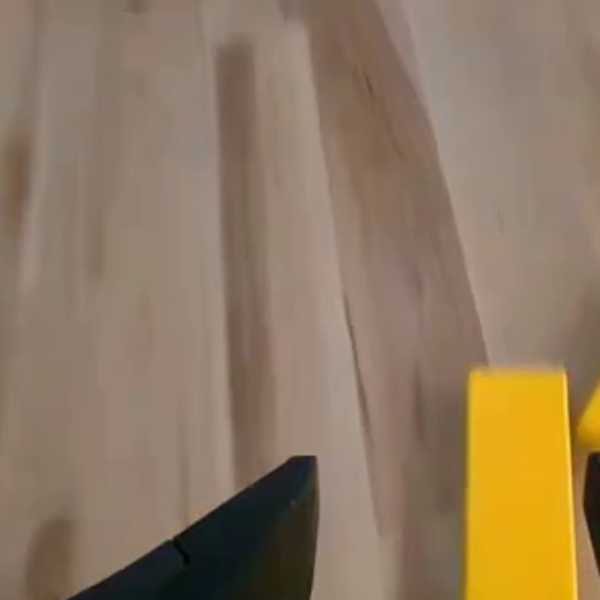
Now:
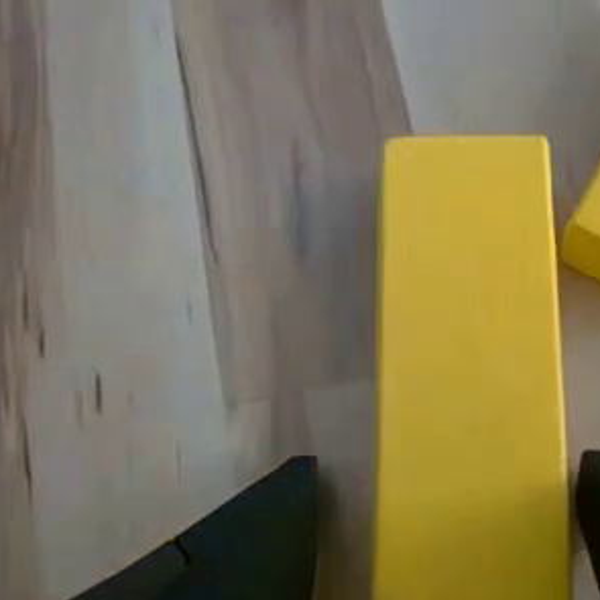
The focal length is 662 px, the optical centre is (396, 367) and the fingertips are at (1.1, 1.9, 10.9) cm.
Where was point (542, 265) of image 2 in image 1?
[561, 447]
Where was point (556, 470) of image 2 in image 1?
[570, 564]
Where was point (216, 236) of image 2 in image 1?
[371, 430]
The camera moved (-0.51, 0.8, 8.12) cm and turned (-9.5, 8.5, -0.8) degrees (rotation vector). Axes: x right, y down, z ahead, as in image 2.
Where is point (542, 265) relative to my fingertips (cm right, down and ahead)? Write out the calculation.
Same point in image 1: (561, 447)
Lens distortion: small
Without the rotation = (561, 447) rotated by (9.5, -8.5, 0.8) degrees = (458, 338)
Shift in x = 458 − 542 = -84 px
Pixels from centre = 458 − 396 = 62 px
Depth = (focal length × move right − pixels from centre × move ahead) / shift = (662 × (-0.51) − 62 × 8.12) / (-84) = (-337.62 − 503.44) / (-84) = -841.06 / (-84) = 10.0 cm
Right of the camera = (x − centre x) × depth / focal length = (542 − 396) × 10.0 / 662 = 2.2 cm
Down from the camera = (y − centre y) × depth / focal length = (265 − 367) × 10.0 / 662 = -1.5 cm
From the fingertips = (right, down, depth) − fingertips = (2.2, -1.5, 10.0) − (1.1, 1.9, 10.9) = (1.1, -3.4, -0.9) cm
Between the fingers? no
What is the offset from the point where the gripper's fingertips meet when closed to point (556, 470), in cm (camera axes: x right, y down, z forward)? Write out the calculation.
Same point in image 1: (570, 564)
Lens distortion: small
Without the rotation = (570, 564) rotated by (9.5, -8.5, 0.8) degrees = (462, 447)
Shift in x = 462 − 556 = -94 px
Pixels from centre = 462 − 396 = 66 px
Depth = (focal length × move right − pixels from centre × move ahead) / shift = (662 × (-0.51) − 66 × 8.12) / (-94) = (-337.62 − 535.92) / (-94) = -873.54 / (-94) = 9.3 cm
Right of the camera = (x − centre x) × depth / focal length = (556 − 396) × 9.3 / 662 = 2.2 cm
Down from the camera = (y − centre y) × depth / focal length = (470 − 367) × 9.3 / 662 = 1.4 cm
From the fingertips = (right, down, depth) − fingertips = (2.2, 1.4, 9.3) − (1.1, 1.9, 10.9) = (1.1, -0.5, -1.6) cm
Between the fingers? yes
